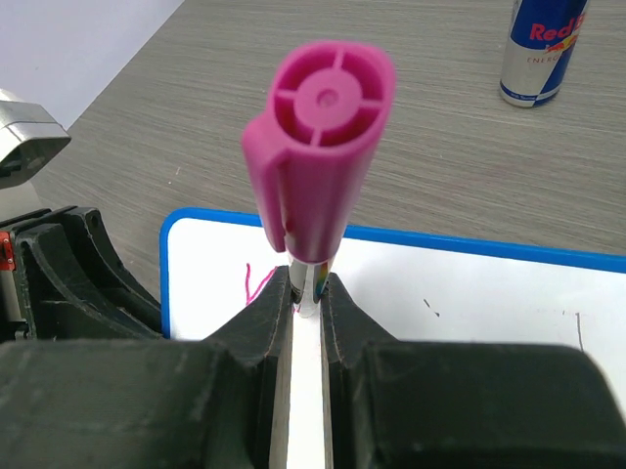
Input: What's the camera depth reading for the pink-capped marker at pixel [318, 137]?
Output: 47 mm.
Input: Camera-to-surface at [290, 192] range?
Output: 55 mm.
Input: How far back from the lens is the surface at [125, 338]?
Output: 209 mm.
Input: Which is further into the scene, the surface at [306, 432] or the surface at [141, 69]?
Output: The surface at [141, 69].
